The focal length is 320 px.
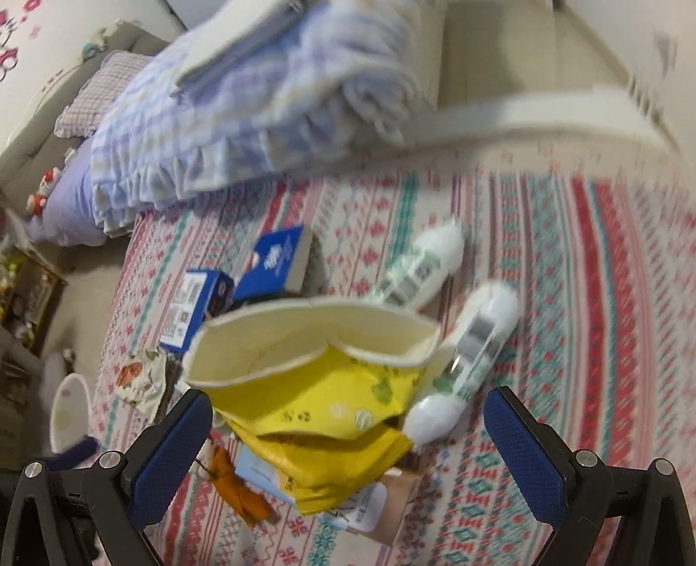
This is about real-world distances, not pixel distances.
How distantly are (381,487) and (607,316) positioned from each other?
0.19 m

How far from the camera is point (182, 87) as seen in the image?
279mm

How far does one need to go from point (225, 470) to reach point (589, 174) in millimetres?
408

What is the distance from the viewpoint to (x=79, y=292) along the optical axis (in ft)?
3.74

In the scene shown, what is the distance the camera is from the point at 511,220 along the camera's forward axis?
237 millimetres

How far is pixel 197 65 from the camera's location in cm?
25.4

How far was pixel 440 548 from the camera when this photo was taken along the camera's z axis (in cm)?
15.5

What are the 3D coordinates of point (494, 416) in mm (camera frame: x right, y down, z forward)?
(42, 36, 83)

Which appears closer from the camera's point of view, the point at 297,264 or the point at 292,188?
the point at 297,264

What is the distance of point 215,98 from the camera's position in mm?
282

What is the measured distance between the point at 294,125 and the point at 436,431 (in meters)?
0.29

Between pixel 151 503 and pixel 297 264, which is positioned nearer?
pixel 151 503

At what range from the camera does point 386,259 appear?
26.6 cm

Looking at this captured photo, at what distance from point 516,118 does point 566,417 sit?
0.29 metres

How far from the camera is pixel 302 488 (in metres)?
0.15

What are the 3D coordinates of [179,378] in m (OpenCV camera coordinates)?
(-0.176, 0.088, 0.294)

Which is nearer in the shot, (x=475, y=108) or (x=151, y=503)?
(x=151, y=503)

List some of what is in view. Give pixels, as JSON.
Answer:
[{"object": "white bin", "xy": [70, 414]}]
